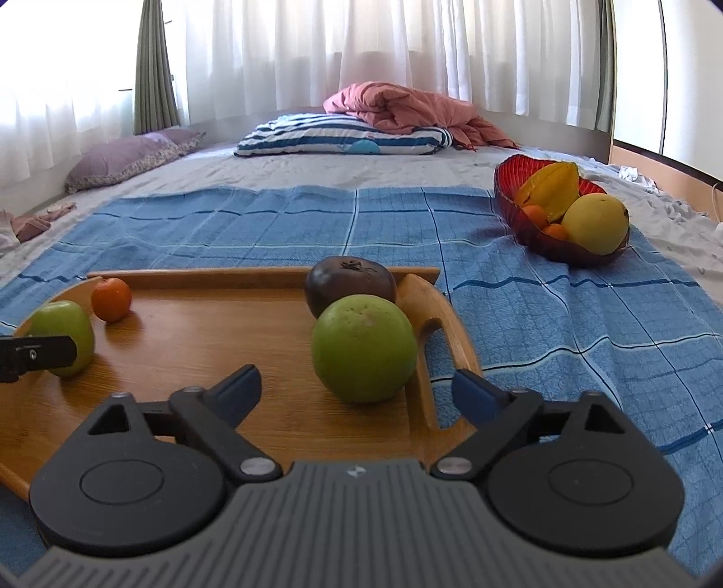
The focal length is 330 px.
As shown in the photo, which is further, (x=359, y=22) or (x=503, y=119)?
(x=503, y=119)

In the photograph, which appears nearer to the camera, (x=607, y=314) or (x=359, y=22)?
(x=607, y=314)

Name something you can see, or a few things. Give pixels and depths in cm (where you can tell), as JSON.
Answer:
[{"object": "small mandarin", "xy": [110, 299], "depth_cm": 23.9}, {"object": "striped pillow", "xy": [343, 136], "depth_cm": 97.3}, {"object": "green apple", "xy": [63, 330]}, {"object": "pink blanket", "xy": [406, 108], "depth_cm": 94.3}, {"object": "wooden tray", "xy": [203, 344], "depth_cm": 23.1}, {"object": "red glass bowl", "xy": [510, 190]}]

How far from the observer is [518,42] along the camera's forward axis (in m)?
1.129

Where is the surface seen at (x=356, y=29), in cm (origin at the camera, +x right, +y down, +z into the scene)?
(-0.3, -117.8, 120.7)

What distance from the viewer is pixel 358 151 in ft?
3.180

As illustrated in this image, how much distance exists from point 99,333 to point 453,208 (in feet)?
1.563

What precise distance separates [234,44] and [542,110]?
1.543 m

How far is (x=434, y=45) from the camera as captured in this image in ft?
4.028

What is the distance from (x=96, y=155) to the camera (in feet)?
3.163

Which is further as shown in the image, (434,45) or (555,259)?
(434,45)

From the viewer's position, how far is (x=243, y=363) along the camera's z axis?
0.216 metres

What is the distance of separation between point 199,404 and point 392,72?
63.45 inches

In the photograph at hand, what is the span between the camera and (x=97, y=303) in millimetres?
234

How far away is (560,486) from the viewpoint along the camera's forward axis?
45mm

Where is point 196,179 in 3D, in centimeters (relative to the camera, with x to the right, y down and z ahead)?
(-42.8, -29.0, 79.6)

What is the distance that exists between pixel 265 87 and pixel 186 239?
4.380 feet

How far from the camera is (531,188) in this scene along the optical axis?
15.69 inches
